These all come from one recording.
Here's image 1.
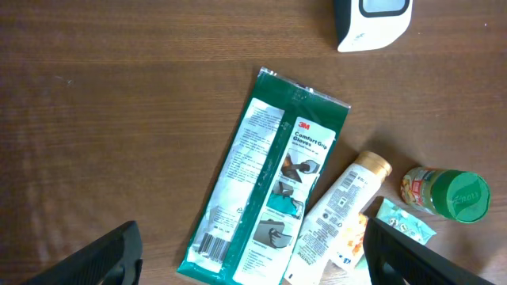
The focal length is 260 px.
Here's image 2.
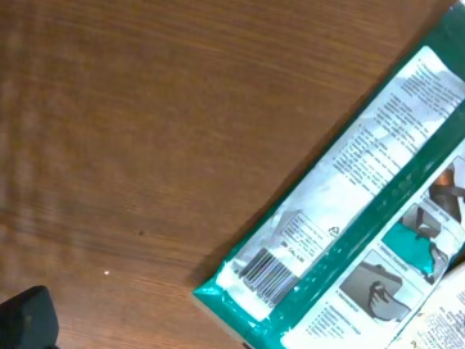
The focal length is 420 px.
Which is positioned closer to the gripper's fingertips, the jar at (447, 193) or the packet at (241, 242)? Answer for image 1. packet
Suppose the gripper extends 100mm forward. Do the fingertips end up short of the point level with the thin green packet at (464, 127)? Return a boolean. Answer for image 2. True
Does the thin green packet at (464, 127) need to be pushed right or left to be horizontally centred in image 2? left
